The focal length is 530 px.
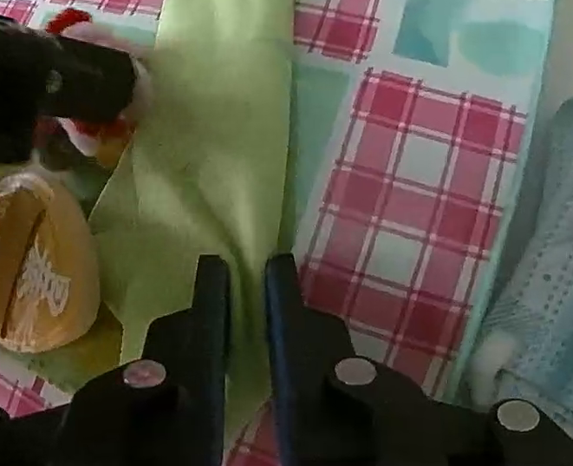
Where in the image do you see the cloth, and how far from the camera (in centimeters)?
(224, 102), 13.7 centimeters

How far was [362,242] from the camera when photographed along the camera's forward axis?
0.13 m

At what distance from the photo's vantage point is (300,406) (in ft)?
0.27

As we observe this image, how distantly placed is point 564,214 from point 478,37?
59mm

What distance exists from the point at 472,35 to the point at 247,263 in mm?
87

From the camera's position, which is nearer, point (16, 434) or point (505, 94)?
point (16, 434)

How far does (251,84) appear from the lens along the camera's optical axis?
136mm

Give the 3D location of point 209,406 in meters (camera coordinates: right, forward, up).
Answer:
(-0.012, 0.082, -0.028)

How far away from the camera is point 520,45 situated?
13.2 centimetres

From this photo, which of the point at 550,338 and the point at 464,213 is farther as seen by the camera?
the point at 464,213

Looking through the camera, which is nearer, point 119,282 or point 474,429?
point 474,429

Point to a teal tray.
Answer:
(562,26)

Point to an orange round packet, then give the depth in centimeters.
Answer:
(33, 276), 12.5 centimeters

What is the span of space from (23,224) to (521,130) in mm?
132

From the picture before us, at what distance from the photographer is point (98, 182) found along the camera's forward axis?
0.481 ft

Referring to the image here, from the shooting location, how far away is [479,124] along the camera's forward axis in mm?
131

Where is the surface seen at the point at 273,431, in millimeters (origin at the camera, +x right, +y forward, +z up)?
(-2, 129, -51)

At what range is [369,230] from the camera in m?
0.13

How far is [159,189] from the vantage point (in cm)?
13.7
